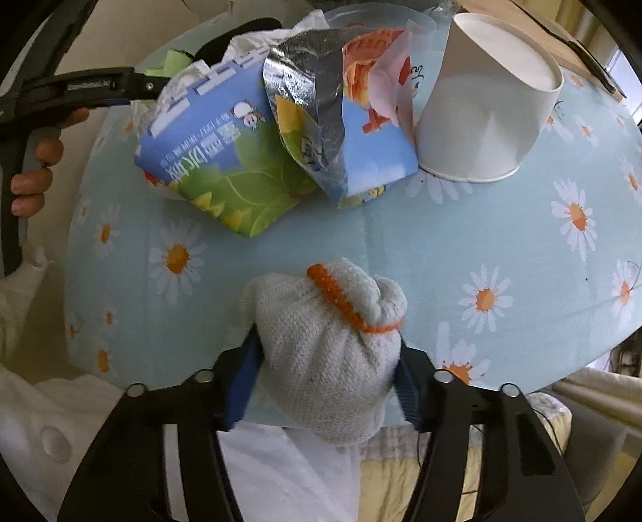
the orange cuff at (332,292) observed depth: 10.0 cm.
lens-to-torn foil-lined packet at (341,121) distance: 7.9 cm.
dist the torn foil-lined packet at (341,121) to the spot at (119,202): 24.6 cm.
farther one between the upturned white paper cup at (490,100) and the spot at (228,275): The spot at (228,275).
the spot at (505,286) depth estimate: 11.4 cm.
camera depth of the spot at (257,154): 9.9 cm.
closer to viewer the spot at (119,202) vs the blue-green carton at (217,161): The blue-green carton at (217,161).
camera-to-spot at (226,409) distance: 6.2 cm.
